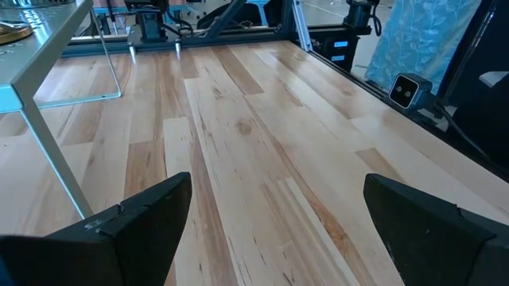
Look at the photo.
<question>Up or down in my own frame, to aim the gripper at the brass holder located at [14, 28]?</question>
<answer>The gripper should go up.</answer>
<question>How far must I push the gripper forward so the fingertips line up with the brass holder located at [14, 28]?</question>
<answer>It's 3.5 inches.</answer>
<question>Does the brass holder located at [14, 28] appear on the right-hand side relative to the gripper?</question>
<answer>No.</answer>
